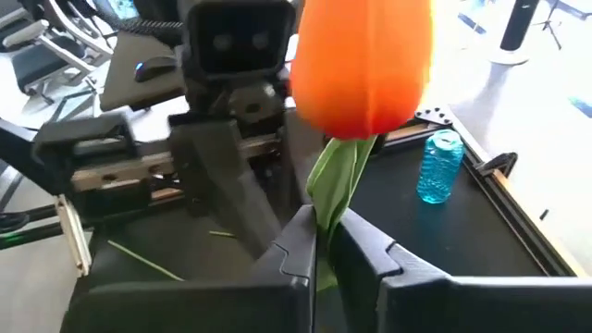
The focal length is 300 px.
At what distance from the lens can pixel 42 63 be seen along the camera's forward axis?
1.98 m

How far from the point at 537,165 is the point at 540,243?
1416mm

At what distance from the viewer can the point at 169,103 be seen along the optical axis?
844 mm

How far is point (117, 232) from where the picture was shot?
592 mm

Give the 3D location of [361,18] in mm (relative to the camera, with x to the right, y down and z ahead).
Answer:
(13, -34, 68)

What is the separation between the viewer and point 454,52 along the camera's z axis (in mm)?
2339

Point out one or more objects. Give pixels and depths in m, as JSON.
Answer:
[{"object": "tulip", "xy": [365, 65], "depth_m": 0.070}]

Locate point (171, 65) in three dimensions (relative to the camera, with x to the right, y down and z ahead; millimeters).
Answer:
(-372, -290, 852)

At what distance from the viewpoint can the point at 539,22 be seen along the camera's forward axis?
2.37 meters

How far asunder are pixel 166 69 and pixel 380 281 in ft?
3.08

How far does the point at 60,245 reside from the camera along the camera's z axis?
592 mm

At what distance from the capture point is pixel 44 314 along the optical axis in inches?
19.69

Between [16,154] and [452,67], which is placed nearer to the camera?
[16,154]

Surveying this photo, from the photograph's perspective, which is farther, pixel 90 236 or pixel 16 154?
pixel 90 236

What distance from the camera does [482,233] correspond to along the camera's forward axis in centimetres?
47.1

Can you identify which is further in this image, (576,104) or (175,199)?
(576,104)

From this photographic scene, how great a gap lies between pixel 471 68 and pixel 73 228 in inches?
96.31

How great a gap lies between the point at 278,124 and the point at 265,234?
0.235 feet
